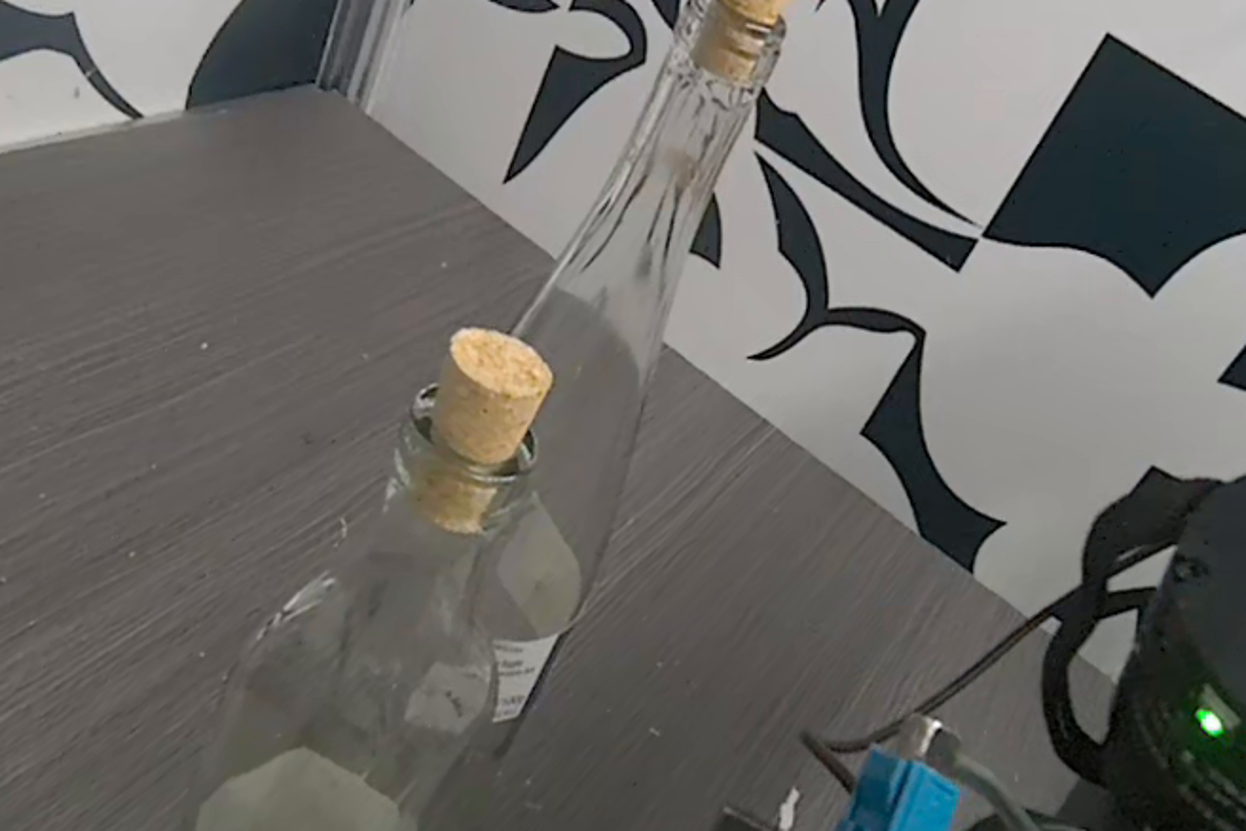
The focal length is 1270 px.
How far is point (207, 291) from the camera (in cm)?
71.1
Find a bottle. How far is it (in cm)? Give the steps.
Location: (366, 676)
Opposite edges: (231, 686), (448, 773)
Span in the image = √((448 - 231)² + (773 - 686)²) = 234 px
Actual span ≈ 5.4 cm
Distance = focal length × actual span / span in the image = 1270 × 5.4 / 234 = 29.3 cm
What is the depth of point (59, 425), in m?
0.588
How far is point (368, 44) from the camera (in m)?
0.976
